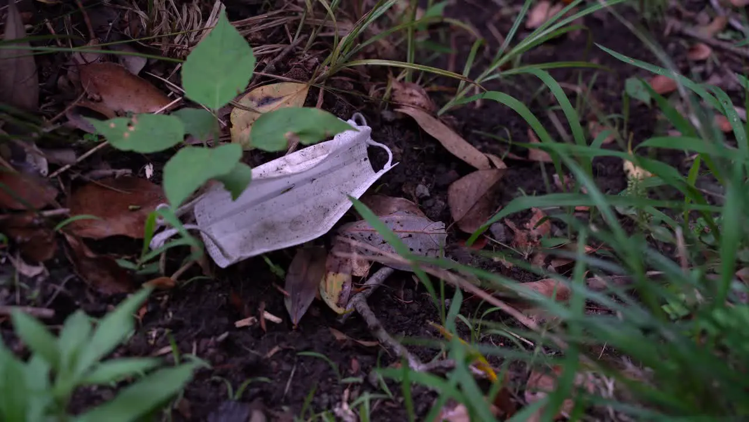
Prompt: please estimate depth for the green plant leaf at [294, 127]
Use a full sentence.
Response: The green plant leaf at [294, 127] lies at roughly 639 millimetres from the camera.

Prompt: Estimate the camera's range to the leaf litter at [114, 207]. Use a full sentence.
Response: From where the picture was taken, the leaf litter at [114, 207] is about 682 millimetres away.

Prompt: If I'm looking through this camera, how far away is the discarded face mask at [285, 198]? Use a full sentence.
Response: The distance between the lens and the discarded face mask at [285, 198] is 711 millimetres.

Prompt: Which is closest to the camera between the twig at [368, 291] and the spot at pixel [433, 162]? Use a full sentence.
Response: Looking at the twig at [368, 291] and the spot at pixel [433, 162], the camera sits closer to the twig at [368, 291].

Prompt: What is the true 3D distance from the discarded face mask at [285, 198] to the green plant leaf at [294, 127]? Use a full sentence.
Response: Measured point to point, the discarded face mask at [285, 198] and the green plant leaf at [294, 127] are 90 millimetres apart.

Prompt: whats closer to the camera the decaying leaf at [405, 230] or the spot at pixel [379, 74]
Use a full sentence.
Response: Between the decaying leaf at [405, 230] and the spot at pixel [379, 74], the one more in the foreground is the decaying leaf at [405, 230].

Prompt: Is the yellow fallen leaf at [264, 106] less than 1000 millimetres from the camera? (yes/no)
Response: Yes

